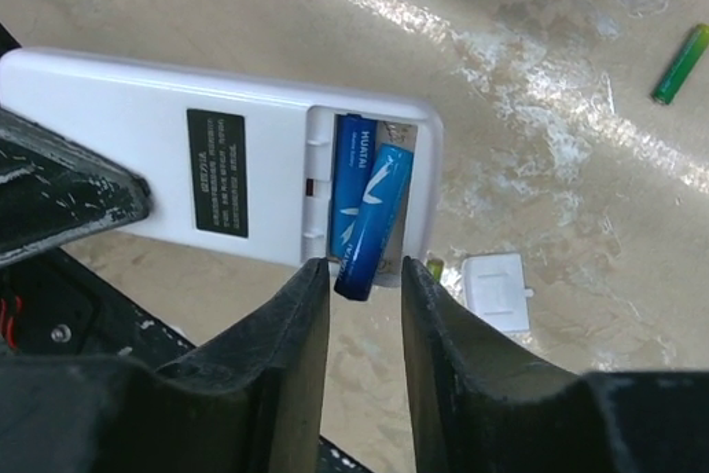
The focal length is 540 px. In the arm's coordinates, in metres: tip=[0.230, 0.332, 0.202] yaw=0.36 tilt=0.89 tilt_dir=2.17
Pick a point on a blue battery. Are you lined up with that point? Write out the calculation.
Blue battery: at (392, 169)
Where the gripper would land, going straight down: (363, 269)
Gap right in the picture ≈ 0.010 m
Gap up in the picture ≈ 0.027 m
Picture right, in the arm's axes = (cos(yaw), sin(yaw)) = (cos(0.36), sin(0.36)) = (0.936, 0.352)
Picture up, in the arm's axes = (-sin(yaw), cos(yaw)) = (-0.352, 0.936)
Move = gap right × picture right + gap up × picture up = 0.010 × (0.936, 0.352) + 0.027 × (-0.352, 0.936) = (0.000, 0.029) m
New position = tip + move = (0.230, 0.332) + (0.000, 0.029) = (0.230, 0.361) m
Distance to move = √(0.000² + 0.029²) = 0.029 m
Lined up (within 0.02 m)? 0.029 ≥ 0.02, so no
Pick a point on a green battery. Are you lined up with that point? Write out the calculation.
Green battery: at (701, 37)
Where the gripper would land, going straight down: (363, 269)
Gap right in the picture ≈ 0.131 m
Gap up in the picture ≈ 0.102 m
Picture right, in the arm's axes = (cos(yaw), sin(yaw)) = (cos(0.36), sin(0.36)) = (0.936, 0.352)
Picture up, in the arm's axes = (-sin(yaw), cos(yaw)) = (-0.352, 0.936)
Move = gap right × picture right + gap up × picture up = 0.131 × (0.936, 0.352) + 0.102 × (-0.352, 0.936) = (0.087, 0.142) m
New position = tip + move = (0.230, 0.332) + (0.087, 0.142) = (0.317, 0.474) m
Distance to move = √(0.087² + 0.142²) = 0.167 m
Lined up (within 0.02 m)? 0.167 ≥ 0.02, so no
